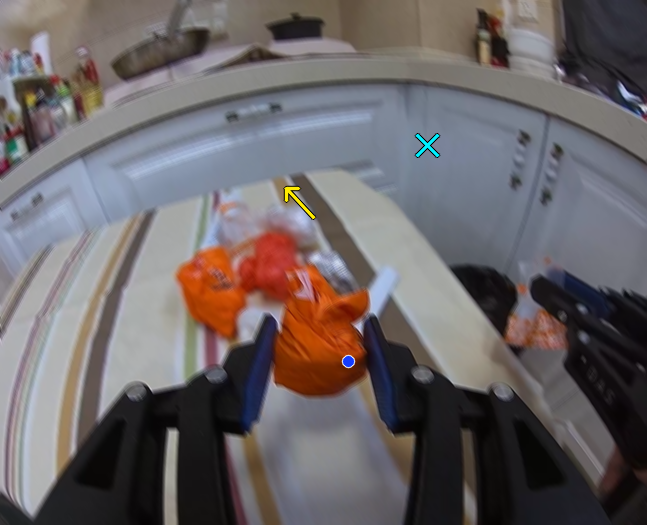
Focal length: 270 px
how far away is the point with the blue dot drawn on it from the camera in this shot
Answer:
3.9 inches
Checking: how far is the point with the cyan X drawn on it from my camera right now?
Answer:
25.4 inches
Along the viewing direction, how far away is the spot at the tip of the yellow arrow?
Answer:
17.3 inches
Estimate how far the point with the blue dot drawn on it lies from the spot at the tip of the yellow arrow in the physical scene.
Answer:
15.0 inches
